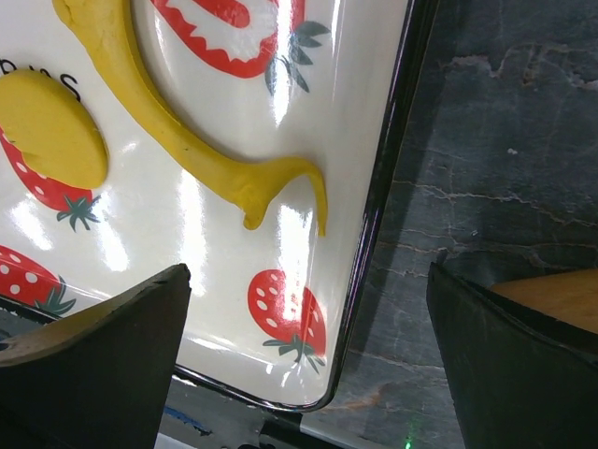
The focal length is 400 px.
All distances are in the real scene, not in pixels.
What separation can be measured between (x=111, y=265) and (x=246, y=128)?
0.439ft

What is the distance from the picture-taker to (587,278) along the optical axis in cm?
11.9

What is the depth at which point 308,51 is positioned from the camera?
0.114 metres

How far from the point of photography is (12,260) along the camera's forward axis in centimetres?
26.6

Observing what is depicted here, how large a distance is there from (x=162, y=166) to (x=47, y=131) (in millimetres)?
53

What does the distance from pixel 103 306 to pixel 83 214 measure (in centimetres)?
11.9

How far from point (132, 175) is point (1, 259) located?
0.164m

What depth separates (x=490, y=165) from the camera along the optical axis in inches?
4.65

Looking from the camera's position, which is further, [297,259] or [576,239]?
[297,259]

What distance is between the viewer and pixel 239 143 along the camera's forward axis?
0.464 ft

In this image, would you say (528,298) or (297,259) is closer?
(528,298)

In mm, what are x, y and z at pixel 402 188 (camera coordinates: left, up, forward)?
(-35, 12, 134)

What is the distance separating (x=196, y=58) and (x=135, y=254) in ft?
0.386

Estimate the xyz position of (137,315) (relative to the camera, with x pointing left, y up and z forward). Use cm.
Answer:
(4.2, -2.4, 10.6)

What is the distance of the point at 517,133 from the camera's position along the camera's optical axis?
0.361 ft

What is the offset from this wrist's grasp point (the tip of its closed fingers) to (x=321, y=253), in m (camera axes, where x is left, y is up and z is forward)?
(-0.006, 0.006, 0.009)

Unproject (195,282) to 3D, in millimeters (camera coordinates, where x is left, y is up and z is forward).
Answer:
(52, -29, 204)

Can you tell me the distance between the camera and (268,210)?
0.156 meters

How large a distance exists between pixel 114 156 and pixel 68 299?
137 millimetres

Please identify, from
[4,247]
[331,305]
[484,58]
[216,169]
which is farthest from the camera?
[4,247]

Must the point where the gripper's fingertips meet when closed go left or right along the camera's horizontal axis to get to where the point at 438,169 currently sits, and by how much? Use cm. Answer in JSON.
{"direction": "right", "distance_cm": 4.0}

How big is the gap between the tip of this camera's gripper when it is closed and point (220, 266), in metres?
0.056

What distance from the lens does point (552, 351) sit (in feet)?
0.232

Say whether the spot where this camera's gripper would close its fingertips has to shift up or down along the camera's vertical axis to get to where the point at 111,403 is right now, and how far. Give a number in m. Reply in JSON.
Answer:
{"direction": "down", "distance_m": 0.023}

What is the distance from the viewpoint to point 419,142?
122 millimetres

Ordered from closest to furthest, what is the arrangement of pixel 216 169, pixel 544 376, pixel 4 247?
pixel 544 376 < pixel 216 169 < pixel 4 247
